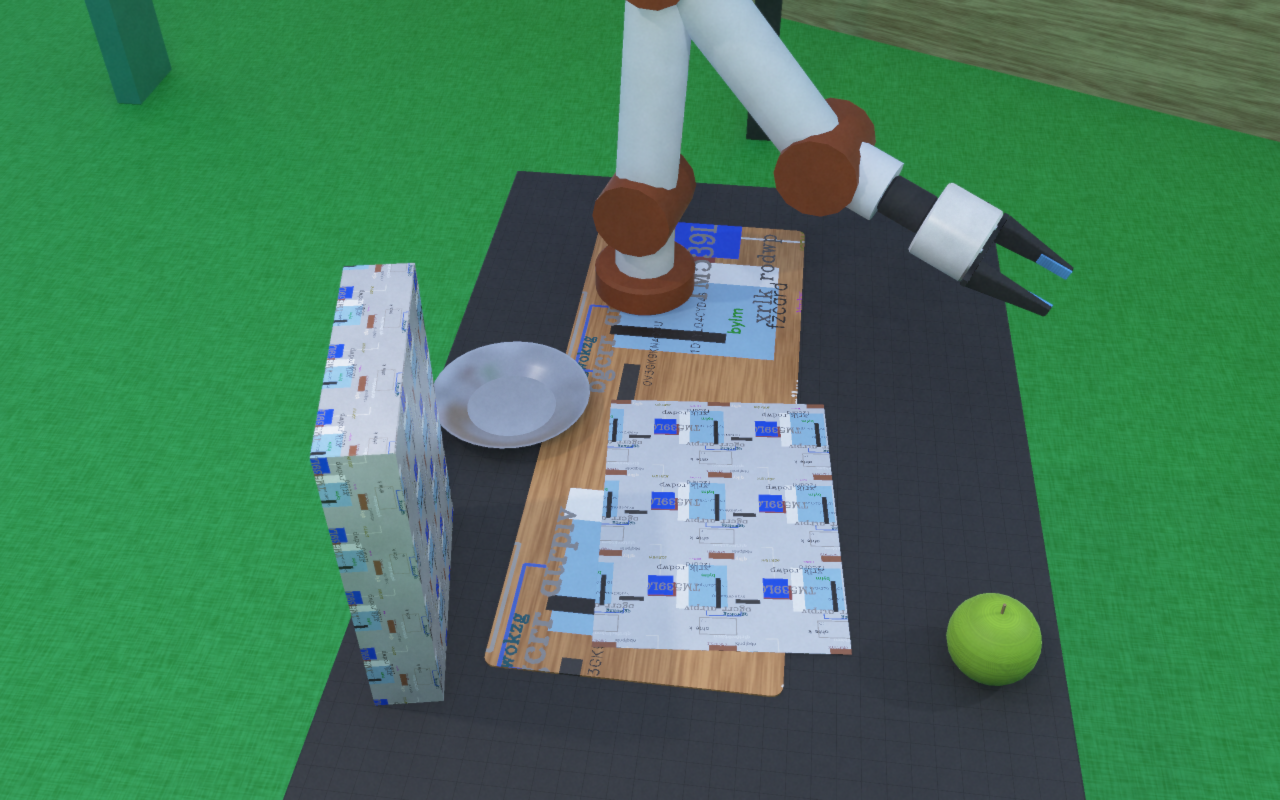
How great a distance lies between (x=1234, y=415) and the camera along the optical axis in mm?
2548

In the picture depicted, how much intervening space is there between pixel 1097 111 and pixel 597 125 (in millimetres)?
1455

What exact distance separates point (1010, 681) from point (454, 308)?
207.5 centimetres

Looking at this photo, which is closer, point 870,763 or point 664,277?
point 870,763

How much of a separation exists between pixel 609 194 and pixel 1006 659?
0.589m

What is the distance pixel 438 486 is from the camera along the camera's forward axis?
0.981 meters

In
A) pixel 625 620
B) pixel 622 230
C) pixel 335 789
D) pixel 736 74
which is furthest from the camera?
pixel 622 230

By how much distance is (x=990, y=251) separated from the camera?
138.3cm

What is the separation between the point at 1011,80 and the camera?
3.641m

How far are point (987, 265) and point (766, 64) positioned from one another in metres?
0.282

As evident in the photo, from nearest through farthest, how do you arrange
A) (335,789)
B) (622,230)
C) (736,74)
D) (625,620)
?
(335,789), (625,620), (736,74), (622,230)

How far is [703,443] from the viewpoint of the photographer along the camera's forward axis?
114.8 cm

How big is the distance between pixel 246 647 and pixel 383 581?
1.408m

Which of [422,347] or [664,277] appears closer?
[422,347]

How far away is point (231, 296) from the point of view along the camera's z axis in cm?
285.6

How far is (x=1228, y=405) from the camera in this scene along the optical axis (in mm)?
2571

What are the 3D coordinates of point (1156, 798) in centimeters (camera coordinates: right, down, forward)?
(81.5, 62.8, 189.8)

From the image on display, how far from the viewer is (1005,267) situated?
2938 mm

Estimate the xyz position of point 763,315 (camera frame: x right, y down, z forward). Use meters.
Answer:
(0.133, -0.091, 1.293)

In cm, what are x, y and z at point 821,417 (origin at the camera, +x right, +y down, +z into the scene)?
(17.7, 1.7, 117.5)

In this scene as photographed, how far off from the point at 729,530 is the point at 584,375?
0.229 m

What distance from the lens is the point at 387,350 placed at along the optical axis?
2.716ft

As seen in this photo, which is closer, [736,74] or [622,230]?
[736,74]
